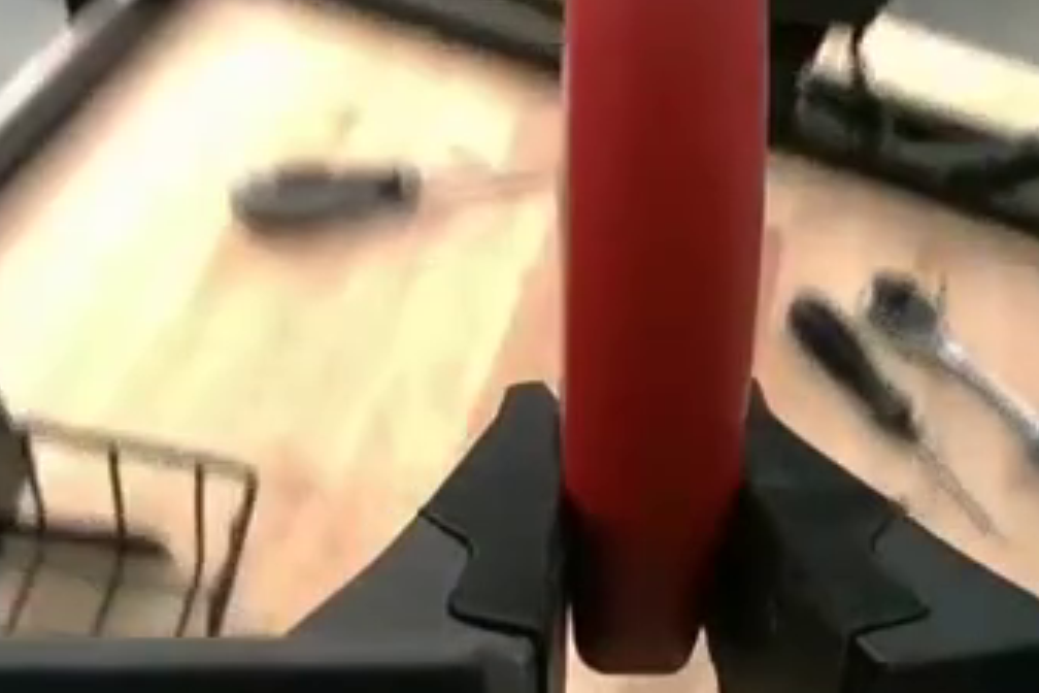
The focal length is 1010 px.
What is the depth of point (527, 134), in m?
0.616
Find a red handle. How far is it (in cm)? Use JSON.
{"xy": [663, 162], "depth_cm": 6.6}
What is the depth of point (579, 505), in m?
0.078
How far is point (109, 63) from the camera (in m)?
0.590
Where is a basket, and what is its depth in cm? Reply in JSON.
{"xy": [125, 515], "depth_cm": 42.8}
